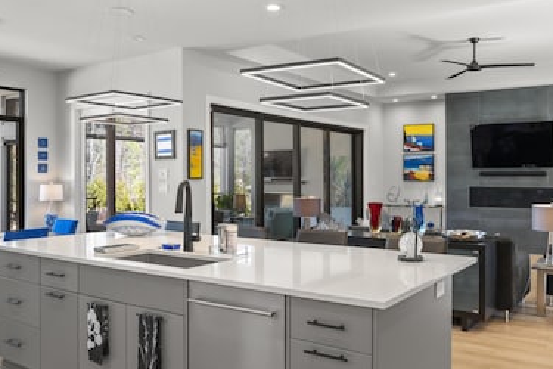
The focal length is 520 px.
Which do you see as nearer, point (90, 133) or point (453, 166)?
point (90, 133)

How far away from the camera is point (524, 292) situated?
5.28 metres

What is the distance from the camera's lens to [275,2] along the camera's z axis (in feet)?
15.4

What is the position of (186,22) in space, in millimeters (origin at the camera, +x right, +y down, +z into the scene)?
(-895, -1617, 5313)

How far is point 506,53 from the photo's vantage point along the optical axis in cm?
720

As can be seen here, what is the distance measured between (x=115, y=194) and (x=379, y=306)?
20.1 ft

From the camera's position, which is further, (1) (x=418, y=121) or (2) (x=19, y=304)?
(1) (x=418, y=121)

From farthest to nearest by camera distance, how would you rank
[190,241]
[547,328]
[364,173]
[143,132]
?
[364,173] > [143,132] > [547,328] > [190,241]

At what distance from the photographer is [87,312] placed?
302 cm

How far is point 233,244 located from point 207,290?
2.25 ft

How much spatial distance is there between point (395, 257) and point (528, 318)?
278 centimetres

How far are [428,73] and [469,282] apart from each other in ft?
15.3

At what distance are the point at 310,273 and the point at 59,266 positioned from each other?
65.0 inches

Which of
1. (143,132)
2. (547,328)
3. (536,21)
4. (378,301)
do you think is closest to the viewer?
(378,301)

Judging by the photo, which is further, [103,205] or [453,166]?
[453,166]

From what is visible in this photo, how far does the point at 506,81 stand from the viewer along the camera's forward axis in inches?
332

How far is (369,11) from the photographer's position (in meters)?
4.88

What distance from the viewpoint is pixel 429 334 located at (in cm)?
245

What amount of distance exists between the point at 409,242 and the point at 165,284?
1.30m

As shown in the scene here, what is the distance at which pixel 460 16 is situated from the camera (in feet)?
18.1

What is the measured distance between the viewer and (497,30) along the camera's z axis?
600cm

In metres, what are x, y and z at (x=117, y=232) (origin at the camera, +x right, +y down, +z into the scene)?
(-1.18, 0.36, 3.93)

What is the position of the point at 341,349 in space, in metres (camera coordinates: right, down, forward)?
(0.26, 0.65, 2.06)
